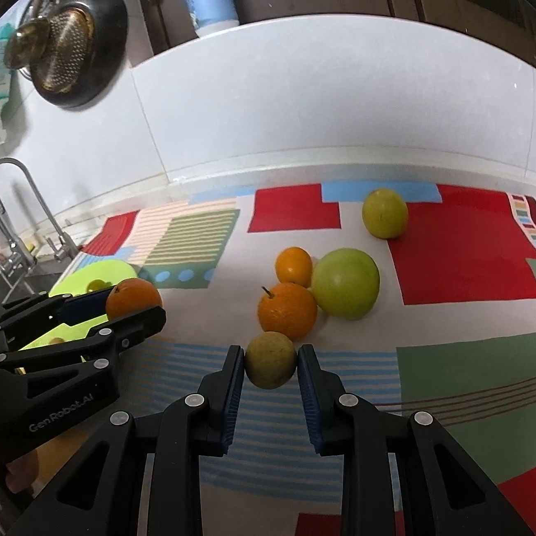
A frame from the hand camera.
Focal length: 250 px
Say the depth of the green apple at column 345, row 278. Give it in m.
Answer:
about 0.156 metres
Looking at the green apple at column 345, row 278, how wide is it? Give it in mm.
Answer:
about 46 millimetres
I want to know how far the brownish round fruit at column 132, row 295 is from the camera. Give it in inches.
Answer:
about 5.6 inches
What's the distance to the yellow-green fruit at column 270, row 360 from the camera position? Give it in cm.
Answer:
about 11.3 centimetres
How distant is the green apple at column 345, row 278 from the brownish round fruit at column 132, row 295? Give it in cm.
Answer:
about 13.5 centimetres
